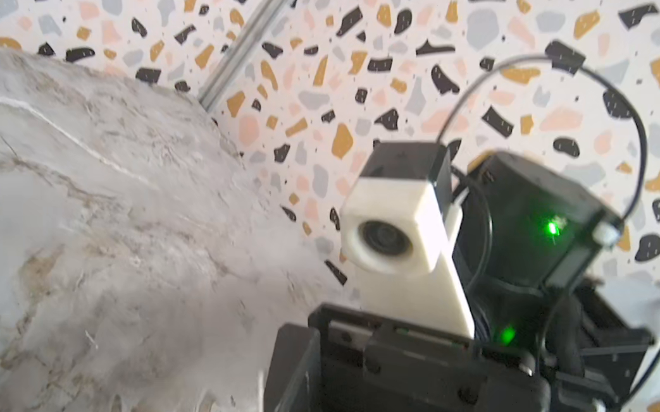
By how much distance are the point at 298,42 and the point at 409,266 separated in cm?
75.1

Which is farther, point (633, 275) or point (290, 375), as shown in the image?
point (633, 275)

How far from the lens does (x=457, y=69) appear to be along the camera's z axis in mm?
766

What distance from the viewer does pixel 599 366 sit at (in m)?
0.279

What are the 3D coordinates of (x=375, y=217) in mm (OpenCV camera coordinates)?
(15, 4, 168)

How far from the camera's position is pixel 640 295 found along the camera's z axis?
322mm

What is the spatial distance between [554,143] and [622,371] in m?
0.518

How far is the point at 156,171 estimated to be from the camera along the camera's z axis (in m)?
0.557

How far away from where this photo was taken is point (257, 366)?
454 millimetres

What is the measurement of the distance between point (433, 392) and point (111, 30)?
662 millimetres

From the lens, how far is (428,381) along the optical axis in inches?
7.55

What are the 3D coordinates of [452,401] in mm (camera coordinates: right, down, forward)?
(49, 76, 189)

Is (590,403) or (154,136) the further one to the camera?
(154,136)

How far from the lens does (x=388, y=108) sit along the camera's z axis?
0.806 metres

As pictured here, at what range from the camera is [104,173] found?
46.9 centimetres

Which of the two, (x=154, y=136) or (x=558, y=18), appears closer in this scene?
(x=154, y=136)

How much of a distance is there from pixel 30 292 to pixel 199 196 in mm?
306
